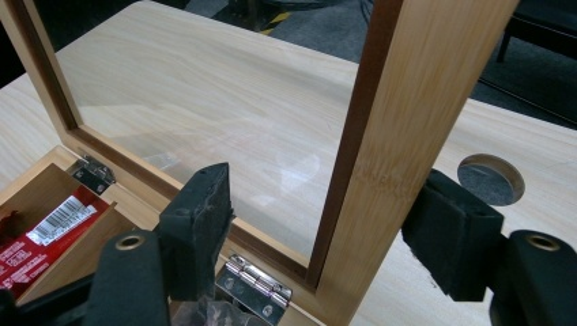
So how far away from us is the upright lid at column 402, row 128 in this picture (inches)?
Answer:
Approx. 2.2 in
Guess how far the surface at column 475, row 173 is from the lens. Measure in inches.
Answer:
Approx. 10.1 in
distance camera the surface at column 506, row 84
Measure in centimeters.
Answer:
Approx. 111.8 cm
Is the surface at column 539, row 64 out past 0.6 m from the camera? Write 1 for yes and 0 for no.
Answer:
1
